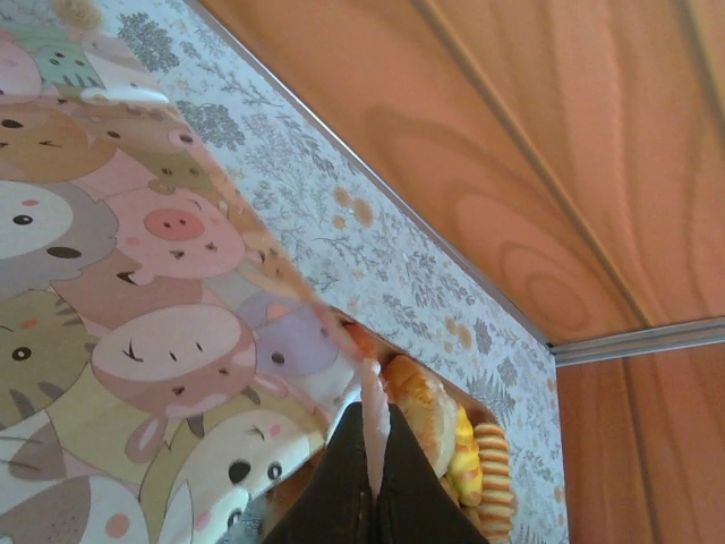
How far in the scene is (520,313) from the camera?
0.881m

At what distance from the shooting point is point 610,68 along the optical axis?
493 mm

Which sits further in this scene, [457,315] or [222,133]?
[457,315]

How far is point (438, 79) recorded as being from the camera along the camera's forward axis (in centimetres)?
53.8

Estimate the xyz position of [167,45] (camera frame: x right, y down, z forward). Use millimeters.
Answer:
(-191, -219, 426)

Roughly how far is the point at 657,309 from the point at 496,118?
1.766ft

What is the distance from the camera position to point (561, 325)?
3.067 feet

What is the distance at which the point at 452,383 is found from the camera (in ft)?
2.055

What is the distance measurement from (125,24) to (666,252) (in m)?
0.795

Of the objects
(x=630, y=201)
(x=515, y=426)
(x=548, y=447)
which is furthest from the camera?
(x=548, y=447)

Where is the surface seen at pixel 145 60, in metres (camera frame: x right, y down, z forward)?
(-0.201, -0.194, 0.404)

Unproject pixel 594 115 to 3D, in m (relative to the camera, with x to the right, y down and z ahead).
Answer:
(0.286, -0.193, 0.542)

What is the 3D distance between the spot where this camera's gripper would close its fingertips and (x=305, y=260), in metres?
0.396

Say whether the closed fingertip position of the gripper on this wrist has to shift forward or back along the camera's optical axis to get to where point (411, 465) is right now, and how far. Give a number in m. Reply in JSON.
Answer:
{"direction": "back", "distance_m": 0.030}

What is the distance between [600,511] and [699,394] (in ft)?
0.899

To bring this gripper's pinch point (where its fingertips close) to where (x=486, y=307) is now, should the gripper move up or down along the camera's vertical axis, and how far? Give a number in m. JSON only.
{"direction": "down", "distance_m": 0.031}

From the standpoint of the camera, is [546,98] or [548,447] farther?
[548,447]

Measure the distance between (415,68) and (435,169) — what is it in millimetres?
158

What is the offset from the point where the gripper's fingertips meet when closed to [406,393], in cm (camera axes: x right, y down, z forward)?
(4.4, 9.9, 37.8)

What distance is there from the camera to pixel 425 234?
0.696 meters

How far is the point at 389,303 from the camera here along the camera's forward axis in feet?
1.872

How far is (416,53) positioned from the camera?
0.516 meters

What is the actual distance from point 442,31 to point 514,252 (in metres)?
0.408

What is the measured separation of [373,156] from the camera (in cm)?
64.4

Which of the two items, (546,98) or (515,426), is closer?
(546,98)

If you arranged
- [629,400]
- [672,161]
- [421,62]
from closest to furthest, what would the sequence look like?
[421,62], [672,161], [629,400]

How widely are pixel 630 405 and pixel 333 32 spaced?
0.841 meters
